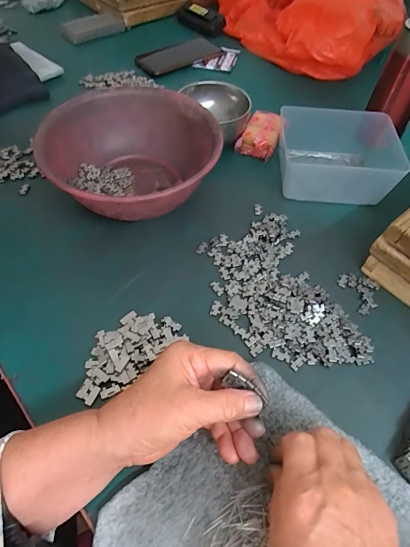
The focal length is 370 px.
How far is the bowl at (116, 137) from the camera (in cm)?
46.8
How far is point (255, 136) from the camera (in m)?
0.537
